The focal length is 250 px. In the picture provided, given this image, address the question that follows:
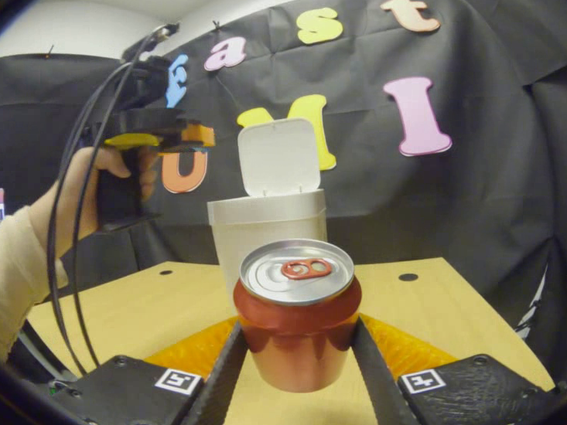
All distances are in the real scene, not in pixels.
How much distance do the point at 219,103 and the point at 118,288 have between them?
0.92m

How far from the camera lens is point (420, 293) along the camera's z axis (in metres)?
0.48

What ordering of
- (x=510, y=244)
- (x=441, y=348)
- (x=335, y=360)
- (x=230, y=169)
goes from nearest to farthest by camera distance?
(x=335, y=360) < (x=441, y=348) < (x=510, y=244) < (x=230, y=169)

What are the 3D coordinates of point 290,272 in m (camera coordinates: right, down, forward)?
(0.003, 0.029, 0.102)

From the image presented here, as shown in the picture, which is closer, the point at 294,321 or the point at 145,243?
the point at 294,321

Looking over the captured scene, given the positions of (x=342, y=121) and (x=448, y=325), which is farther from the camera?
(x=342, y=121)

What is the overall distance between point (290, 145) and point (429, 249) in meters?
0.56

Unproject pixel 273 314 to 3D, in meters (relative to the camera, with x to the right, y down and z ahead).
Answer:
(-0.005, 0.045, 0.090)

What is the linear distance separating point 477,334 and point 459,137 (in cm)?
61.7

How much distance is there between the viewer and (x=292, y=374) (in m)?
0.10

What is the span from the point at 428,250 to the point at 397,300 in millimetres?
310

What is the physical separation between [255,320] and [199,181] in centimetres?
97.3

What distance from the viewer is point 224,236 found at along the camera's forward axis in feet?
1.42

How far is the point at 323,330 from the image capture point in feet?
0.29

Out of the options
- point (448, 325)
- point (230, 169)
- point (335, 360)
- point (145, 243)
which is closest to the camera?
point (335, 360)

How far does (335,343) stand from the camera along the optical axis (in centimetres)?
9.8

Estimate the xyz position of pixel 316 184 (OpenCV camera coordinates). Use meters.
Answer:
(0.076, -0.073, 0.560)

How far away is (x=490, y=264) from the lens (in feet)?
1.90

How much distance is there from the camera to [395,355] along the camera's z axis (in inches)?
3.18

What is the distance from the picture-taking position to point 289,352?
0.312ft

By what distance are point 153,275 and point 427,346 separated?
98.4 cm

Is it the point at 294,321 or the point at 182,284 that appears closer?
the point at 294,321

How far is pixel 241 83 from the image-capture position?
2.943 feet
